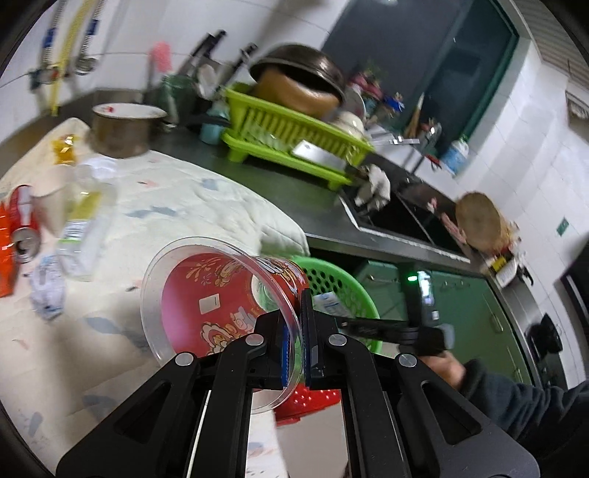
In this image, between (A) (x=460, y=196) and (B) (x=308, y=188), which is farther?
(A) (x=460, y=196)

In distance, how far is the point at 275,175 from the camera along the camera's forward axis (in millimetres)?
587

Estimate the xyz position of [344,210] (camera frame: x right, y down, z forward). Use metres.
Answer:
(0.130, -0.076, 0.613)

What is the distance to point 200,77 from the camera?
0.52 meters

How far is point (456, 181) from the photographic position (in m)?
1.13

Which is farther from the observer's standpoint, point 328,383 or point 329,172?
point 329,172

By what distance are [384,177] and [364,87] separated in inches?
18.51

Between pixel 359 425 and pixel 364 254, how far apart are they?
1.697 feet

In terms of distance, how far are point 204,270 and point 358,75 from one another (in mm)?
955

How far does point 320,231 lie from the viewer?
48.5 centimetres

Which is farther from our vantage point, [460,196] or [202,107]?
[460,196]

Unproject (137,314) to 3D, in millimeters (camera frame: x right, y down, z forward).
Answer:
(-175, 85, 194)

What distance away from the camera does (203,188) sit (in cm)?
40.0

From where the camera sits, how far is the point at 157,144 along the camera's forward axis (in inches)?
18.27

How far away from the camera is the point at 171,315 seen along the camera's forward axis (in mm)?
135

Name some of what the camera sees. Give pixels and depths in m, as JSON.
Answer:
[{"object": "red noodle cup", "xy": [221, 305], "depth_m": 0.151}, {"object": "desk", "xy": [295, 191], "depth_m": 0.567}]

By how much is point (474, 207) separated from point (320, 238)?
3.997 ft

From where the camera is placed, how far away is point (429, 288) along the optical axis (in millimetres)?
244
